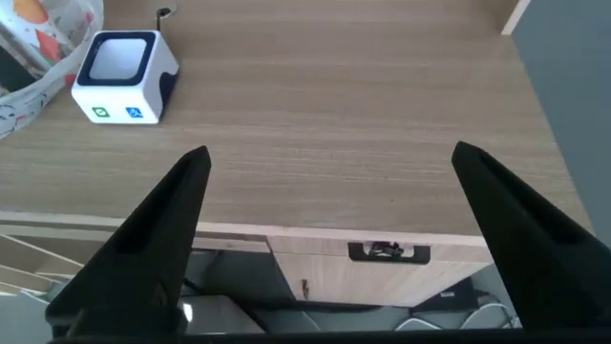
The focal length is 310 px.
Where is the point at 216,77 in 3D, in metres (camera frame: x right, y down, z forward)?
(-0.139, -0.142, 0.482)

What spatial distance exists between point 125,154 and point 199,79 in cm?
15.9

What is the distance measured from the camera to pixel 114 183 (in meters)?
0.373

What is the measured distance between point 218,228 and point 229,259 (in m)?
0.707

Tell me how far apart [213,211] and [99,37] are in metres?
0.293

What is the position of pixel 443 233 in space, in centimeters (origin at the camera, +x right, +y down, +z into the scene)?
(15.6, 7.3, 35.4)

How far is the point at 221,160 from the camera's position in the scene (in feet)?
1.300

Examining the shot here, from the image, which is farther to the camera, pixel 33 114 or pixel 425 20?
pixel 425 20

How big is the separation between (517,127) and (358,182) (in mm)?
253

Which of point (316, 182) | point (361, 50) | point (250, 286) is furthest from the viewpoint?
point (250, 286)

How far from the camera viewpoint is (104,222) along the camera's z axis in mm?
350

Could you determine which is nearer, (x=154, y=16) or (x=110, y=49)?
(x=110, y=49)

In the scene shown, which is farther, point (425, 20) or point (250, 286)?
point (250, 286)

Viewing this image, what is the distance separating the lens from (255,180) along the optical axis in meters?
0.381

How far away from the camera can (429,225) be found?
0.359 metres

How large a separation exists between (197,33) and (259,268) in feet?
2.401

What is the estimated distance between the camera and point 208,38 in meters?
0.539

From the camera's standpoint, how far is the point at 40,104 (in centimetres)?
43.2

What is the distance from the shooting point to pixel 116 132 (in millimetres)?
417

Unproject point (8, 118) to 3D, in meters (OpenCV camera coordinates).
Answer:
(-0.382, -0.064, 0.397)

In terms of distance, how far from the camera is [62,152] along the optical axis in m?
0.398

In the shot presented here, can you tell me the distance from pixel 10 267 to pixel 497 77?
1.237m

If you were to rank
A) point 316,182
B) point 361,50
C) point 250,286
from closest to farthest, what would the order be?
point 316,182
point 361,50
point 250,286
